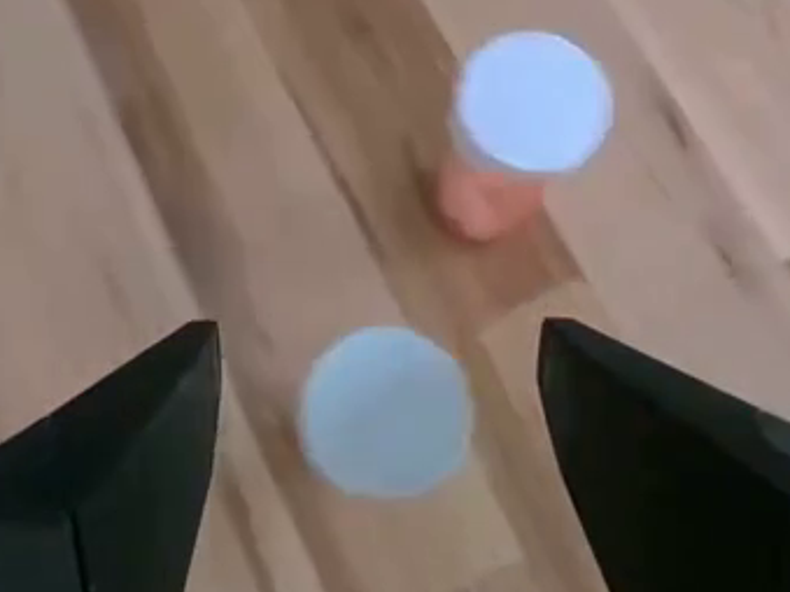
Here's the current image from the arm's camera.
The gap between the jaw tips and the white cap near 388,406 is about 0.012 m.
